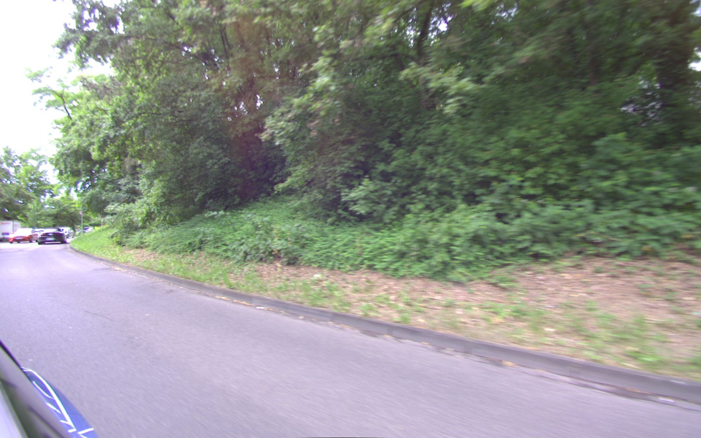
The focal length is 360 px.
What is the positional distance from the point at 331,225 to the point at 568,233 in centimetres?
491

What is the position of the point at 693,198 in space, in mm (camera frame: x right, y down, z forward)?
(4712, -255, 4920)

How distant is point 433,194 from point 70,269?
12.4 meters

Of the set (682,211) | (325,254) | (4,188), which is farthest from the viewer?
(4,188)

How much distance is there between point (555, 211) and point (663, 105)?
17.5 feet

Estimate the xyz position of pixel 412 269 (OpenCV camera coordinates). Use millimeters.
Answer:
(1110, 826, 5983)

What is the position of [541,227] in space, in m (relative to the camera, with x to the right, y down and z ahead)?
(3.04, 0.14, 5.64)

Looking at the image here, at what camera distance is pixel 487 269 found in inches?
220

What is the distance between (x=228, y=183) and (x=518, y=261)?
1169cm

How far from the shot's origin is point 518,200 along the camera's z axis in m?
5.84

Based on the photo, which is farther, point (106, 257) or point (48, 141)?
point (48, 141)

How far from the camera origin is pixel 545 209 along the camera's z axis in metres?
5.53

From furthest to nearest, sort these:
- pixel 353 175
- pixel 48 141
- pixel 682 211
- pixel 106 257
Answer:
pixel 48 141, pixel 106 257, pixel 353 175, pixel 682 211

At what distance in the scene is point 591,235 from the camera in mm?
5545

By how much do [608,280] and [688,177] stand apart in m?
2.08

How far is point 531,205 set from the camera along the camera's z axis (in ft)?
19.1

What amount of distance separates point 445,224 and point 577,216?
2.08m

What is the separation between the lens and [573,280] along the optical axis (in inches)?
191

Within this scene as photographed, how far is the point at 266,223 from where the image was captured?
8904 millimetres

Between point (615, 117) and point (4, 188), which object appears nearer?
point (615, 117)

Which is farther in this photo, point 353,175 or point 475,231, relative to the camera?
point 353,175

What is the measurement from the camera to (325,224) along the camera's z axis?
8449 mm

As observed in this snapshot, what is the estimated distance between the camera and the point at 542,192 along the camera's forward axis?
20.5ft
